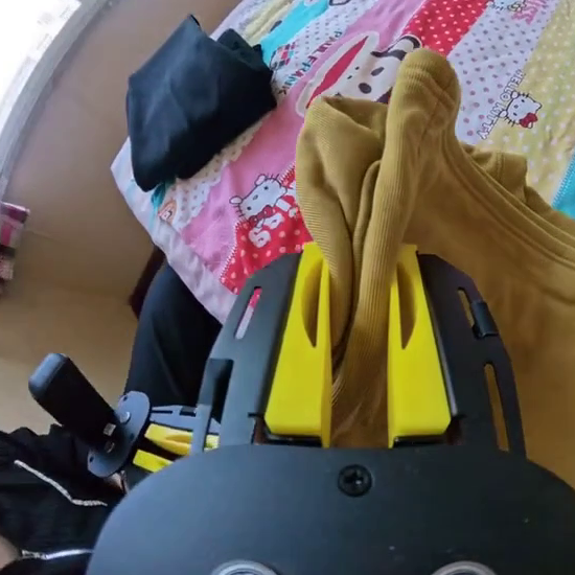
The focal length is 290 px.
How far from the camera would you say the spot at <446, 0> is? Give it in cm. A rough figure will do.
About 29 cm
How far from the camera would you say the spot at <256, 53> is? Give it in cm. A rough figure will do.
About 46 cm
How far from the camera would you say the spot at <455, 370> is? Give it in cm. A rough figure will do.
About 6 cm
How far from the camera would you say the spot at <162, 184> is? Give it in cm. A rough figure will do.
About 53 cm
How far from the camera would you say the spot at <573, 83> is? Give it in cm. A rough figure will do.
About 19 cm
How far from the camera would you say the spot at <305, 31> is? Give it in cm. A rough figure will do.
About 45 cm
